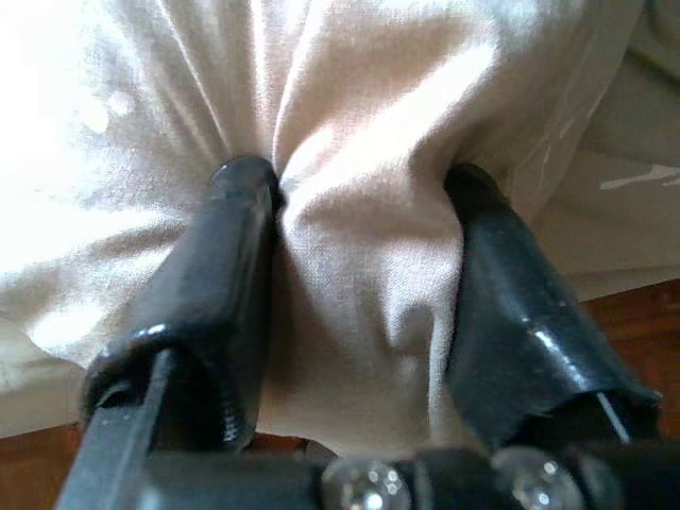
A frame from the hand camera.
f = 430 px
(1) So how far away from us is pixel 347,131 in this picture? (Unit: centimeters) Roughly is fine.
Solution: 7 centimeters
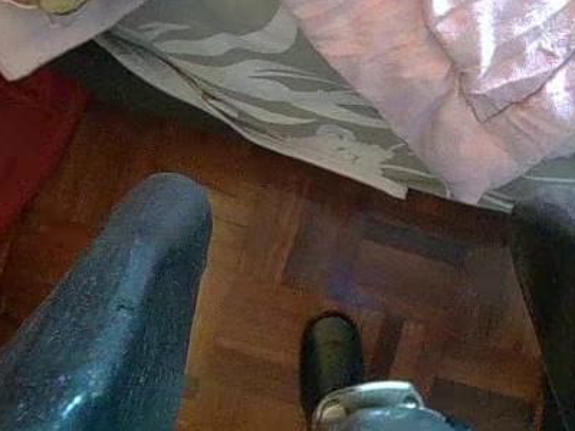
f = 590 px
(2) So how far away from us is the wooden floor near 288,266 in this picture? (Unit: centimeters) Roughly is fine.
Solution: 67 centimeters
